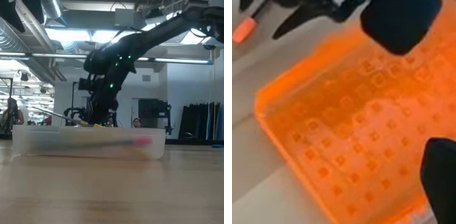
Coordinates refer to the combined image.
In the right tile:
What depth would a depth sensor at the camera report for the spot at pixel [270, 67]? Roughly is fine. Answer in a sentence. The depth is 420 millimeters.
how far is the spot at pixel [388, 205] from the spot at pixel [368, 11] in real life
Roughly is fine. Answer in a sentence. That's roughly 150 millimeters.
What distance separates the spot at pixel [388, 205] from the camera? Roughly is fine. Tell me briefly. 397 millimeters.
Find the distance between the spot at pixel [316, 180] and the camera. Roughly is fine. Tell me briefly. Roughly 391 millimeters from the viewpoint.
